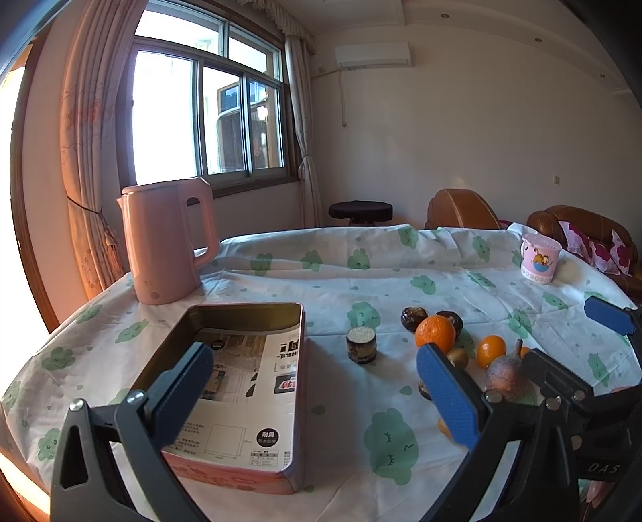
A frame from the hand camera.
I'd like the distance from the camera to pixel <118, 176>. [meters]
About 0.759 m from the camera.
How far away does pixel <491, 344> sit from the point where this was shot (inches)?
Roughly 8.0 in.
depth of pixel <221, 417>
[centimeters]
Somewhere near 18.4 cm.
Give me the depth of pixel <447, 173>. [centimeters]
Estimated at 207.8 cm.
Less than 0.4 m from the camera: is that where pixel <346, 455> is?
Yep.
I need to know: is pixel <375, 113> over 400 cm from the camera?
Nope.
